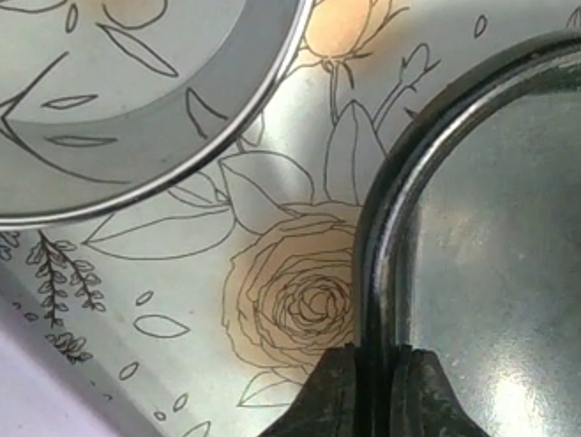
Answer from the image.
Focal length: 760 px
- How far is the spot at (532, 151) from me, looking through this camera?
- Looks like 14.4 cm.
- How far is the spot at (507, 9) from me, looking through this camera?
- Looks like 13.2 cm.
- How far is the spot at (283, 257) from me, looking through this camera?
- Looks like 14.5 cm.
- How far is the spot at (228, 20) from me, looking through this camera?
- Looks like 12.6 cm.
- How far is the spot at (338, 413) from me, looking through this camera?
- Looks like 10.2 cm.
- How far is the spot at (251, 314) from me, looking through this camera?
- Looks like 14.9 cm.
